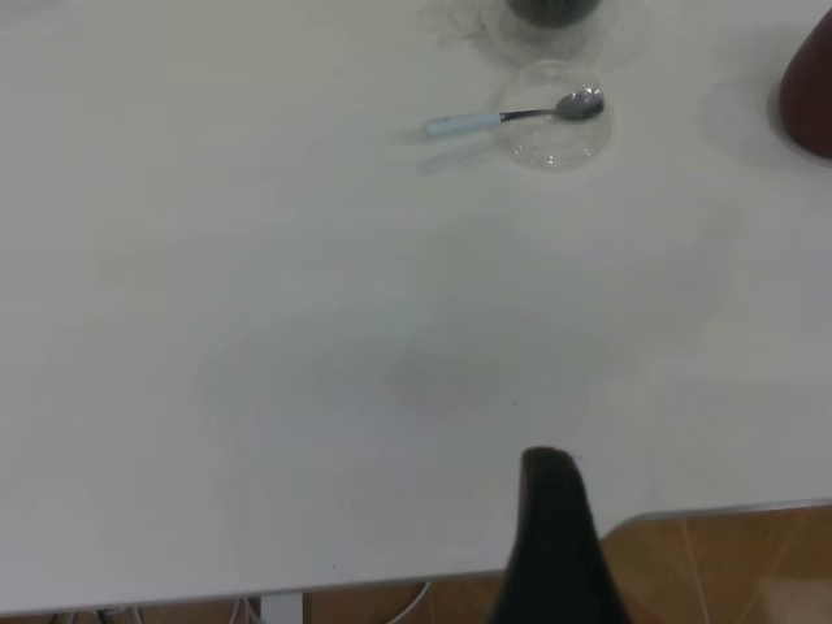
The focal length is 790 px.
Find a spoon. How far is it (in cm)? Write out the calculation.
Pixel: (581, 104)
Edges: (429, 136), (603, 100)
Size in the image = √((603 − 429)² + (136 − 100)²) = 178 px
Physical size ≈ 12.8 cm
Depth = focal length × physical size / size in the image = 790 × 12.8 / 178 = 56.8 cm
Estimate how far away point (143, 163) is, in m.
0.563
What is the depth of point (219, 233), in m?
0.539
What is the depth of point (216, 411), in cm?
48.5
